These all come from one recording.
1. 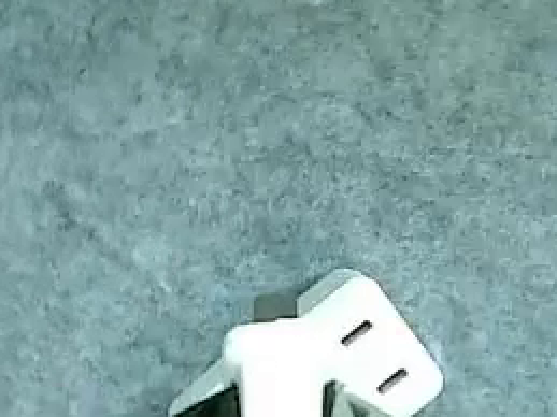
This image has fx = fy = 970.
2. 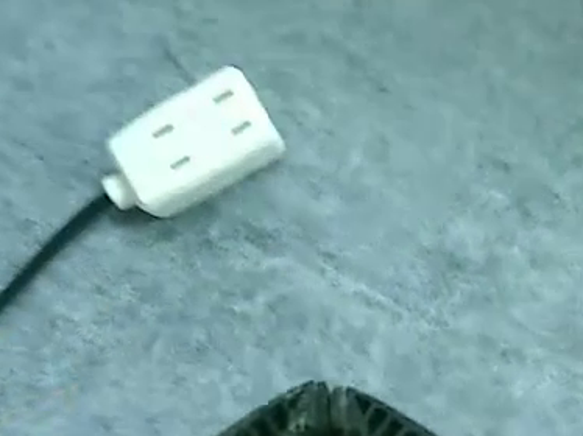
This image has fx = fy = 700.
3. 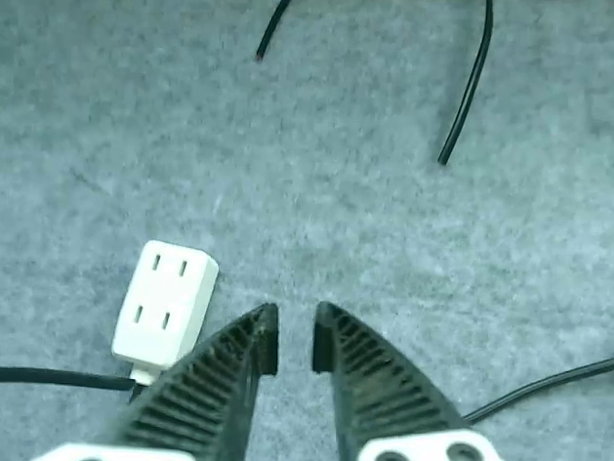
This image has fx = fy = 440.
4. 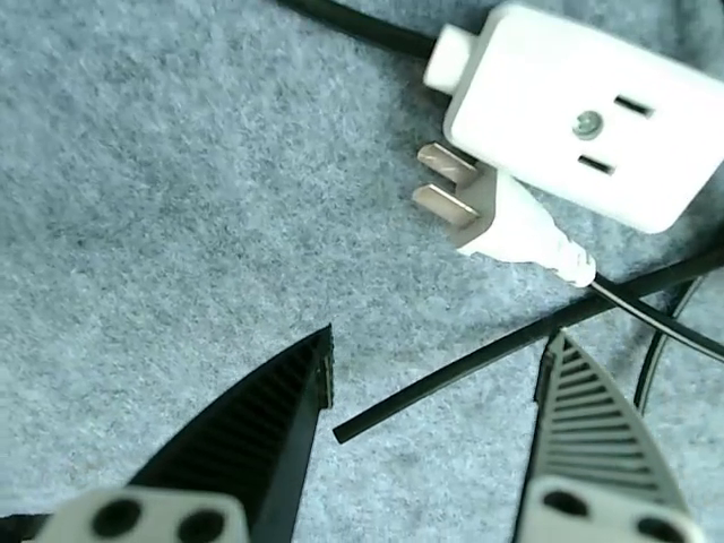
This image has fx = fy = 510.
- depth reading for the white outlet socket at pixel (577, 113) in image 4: 9.2 cm
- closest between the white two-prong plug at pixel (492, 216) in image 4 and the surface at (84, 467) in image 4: the white two-prong plug at pixel (492, 216) in image 4
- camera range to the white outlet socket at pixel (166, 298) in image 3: 18.8 cm
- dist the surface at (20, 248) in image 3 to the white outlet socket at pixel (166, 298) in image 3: 8.8 cm
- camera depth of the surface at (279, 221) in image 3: 21.0 cm
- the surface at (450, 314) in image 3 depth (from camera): 18.7 cm
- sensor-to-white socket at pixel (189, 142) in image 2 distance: 22.8 cm
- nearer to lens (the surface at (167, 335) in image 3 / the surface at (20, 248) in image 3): the surface at (167, 335) in image 3
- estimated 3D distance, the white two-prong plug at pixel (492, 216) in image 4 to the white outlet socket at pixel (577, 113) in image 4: 2.4 cm
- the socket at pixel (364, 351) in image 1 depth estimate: 18.5 cm
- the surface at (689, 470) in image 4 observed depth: 17.6 cm
